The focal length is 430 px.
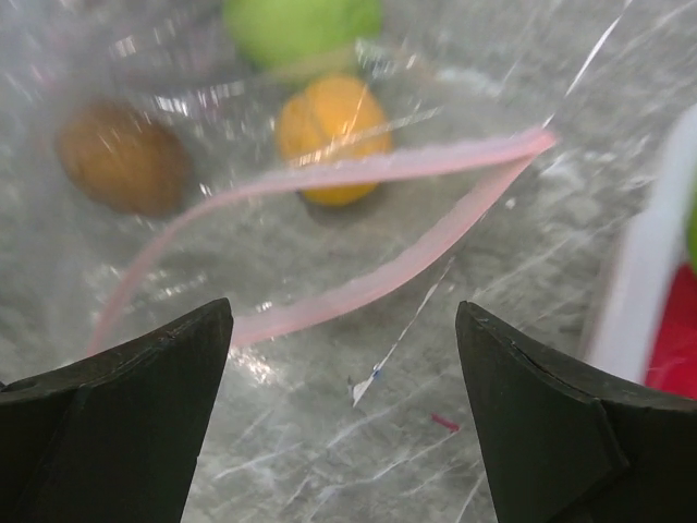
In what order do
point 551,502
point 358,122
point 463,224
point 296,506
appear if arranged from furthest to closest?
point 296,506
point 358,122
point 463,224
point 551,502

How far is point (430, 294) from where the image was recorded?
0.245m

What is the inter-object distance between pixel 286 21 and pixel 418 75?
89mm

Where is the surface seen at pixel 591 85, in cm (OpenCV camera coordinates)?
(14.3, -10.6, 25.9)

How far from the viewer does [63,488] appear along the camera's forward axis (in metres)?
0.068

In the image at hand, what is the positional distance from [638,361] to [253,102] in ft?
0.776

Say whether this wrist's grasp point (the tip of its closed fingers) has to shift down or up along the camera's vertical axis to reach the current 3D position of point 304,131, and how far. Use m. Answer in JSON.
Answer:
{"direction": "up", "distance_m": 0.081}

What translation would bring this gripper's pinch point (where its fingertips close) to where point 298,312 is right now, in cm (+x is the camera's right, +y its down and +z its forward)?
(-2.8, 1.2, 9.6)

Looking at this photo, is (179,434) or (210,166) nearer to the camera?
(179,434)

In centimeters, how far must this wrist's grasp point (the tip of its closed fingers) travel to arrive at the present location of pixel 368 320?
9.7

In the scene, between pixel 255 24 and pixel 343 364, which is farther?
pixel 343 364

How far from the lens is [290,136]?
215mm

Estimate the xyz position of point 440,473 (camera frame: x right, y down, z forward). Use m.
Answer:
(0.046, 0.117, 0.233)

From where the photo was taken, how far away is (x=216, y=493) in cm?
23.4

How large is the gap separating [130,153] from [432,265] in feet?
0.573

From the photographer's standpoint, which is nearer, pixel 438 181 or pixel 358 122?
pixel 358 122

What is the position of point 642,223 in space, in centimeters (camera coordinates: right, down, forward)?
(9.5, -1.2, 14.1)

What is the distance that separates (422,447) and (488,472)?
0.129 meters

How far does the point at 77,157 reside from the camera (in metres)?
0.219

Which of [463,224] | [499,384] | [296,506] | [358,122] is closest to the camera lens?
[499,384]

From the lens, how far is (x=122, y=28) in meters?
0.269

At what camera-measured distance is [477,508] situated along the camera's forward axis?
9.07 inches

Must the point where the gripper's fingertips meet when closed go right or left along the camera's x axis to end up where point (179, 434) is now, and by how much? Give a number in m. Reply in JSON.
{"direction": "left", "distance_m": 0.040}

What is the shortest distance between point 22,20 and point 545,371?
358 mm

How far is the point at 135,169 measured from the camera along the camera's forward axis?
8.83 inches

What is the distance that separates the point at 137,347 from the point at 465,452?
7.64 inches

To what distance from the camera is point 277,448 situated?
0.237 metres
